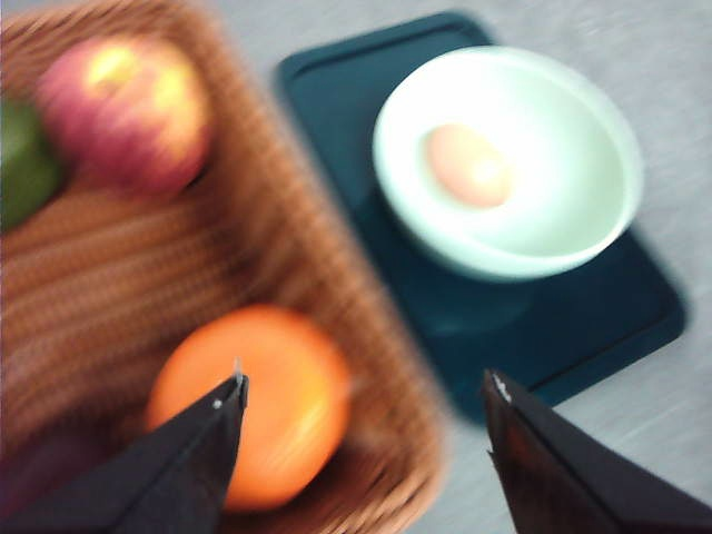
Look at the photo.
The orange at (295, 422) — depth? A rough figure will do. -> about 7 inches
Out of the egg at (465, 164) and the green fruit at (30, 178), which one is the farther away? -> the egg
